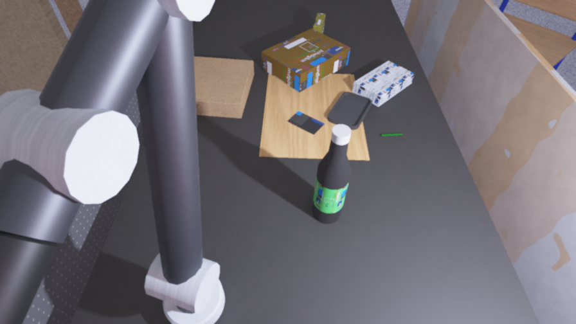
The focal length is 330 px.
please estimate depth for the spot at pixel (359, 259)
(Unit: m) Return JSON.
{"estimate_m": 0.631}
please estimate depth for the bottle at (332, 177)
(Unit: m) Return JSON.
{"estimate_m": 0.574}
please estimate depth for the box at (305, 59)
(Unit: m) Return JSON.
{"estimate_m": 0.976}
